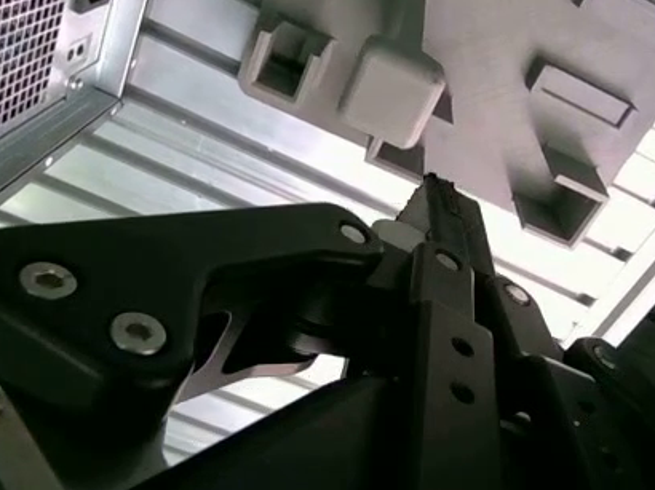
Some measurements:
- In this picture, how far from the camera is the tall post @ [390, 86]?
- 202 mm
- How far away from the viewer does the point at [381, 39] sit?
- 203 mm
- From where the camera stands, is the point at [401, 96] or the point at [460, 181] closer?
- the point at [401, 96]
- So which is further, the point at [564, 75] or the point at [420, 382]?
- the point at [564, 75]
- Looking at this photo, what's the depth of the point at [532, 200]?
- 364 mm
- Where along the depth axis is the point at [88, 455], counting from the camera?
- 73 mm
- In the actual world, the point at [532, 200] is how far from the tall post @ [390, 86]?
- 192 mm
